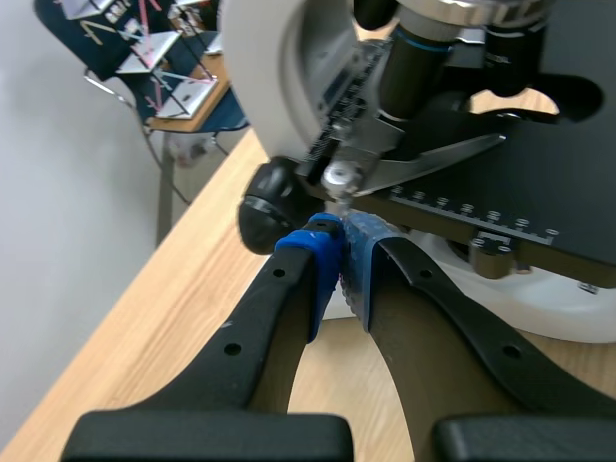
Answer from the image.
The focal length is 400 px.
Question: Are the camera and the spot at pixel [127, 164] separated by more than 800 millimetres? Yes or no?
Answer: yes

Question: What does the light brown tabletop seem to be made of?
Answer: It seems to be made of wood or a wood-look laminate.

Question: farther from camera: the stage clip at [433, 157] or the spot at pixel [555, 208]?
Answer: The stage clip at [433, 157].

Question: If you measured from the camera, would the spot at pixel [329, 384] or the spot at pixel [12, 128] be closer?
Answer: Should be the spot at pixel [329, 384].

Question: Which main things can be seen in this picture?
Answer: Microscope, gripper fingers with blue tips, table, wall, dark chair-like object

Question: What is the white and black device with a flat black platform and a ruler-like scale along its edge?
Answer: A microscope

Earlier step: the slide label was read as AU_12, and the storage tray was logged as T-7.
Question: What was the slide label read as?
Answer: AU_12

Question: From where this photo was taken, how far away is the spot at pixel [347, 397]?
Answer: The depth is 311 millimetres.

